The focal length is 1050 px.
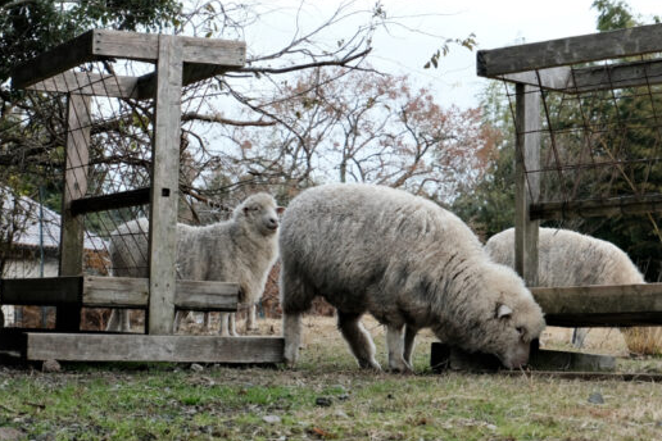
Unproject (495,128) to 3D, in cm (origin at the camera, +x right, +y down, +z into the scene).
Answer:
(449, -250, 2882)

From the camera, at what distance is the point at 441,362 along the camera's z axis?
8.47 m

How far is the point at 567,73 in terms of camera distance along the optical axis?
29.0ft

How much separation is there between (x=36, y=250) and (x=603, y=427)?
1195 cm

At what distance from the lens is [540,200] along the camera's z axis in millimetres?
8548

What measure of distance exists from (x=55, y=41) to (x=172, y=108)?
8.55 ft

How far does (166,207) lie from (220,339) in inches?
43.0

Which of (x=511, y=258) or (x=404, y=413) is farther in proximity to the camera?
(x=511, y=258)

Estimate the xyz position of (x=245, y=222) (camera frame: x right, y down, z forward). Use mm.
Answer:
(-1016, 23, 12499)

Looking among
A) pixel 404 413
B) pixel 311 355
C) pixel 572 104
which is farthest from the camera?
pixel 572 104

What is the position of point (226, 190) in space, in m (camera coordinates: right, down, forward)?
(-1.27, -0.37, 12.77)

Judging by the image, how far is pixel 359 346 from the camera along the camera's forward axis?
865cm

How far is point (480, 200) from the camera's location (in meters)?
26.3

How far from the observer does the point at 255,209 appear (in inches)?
487

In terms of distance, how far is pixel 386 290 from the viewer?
8.04m

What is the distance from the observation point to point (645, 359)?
1002 centimetres

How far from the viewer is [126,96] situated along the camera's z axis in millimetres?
9491

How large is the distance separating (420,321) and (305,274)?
39.1 inches

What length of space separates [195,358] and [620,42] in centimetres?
389

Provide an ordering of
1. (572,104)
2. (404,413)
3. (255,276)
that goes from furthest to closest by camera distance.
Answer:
1. (572,104)
2. (255,276)
3. (404,413)

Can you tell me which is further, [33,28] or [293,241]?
[33,28]

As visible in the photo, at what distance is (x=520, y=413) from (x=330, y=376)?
245cm

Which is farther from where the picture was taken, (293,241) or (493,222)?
(493,222)
